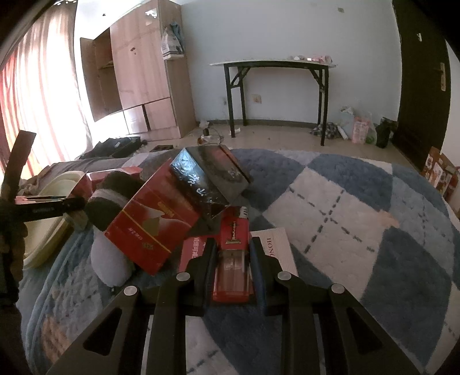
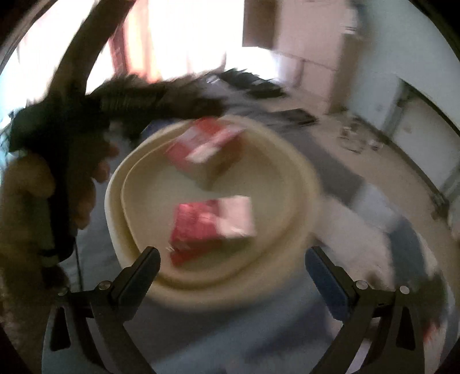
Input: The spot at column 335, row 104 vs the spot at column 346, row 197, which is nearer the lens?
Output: That's the spot at column 346, row 197.
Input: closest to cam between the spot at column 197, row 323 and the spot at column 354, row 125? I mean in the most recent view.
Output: Looks like the spot at column 197, row 323.
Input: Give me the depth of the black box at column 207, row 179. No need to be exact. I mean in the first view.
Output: It's about 126 millimetres away.
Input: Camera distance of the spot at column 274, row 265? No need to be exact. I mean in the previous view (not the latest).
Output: 86 millimetres from the camera.
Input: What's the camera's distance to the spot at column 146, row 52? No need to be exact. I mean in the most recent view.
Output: I'd say 1010 millimetres.
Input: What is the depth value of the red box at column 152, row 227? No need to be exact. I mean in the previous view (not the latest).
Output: About 125 millimetres from the camera.
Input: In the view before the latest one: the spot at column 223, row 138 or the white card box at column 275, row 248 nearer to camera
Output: Looks like the white card box at column 275, row 248.
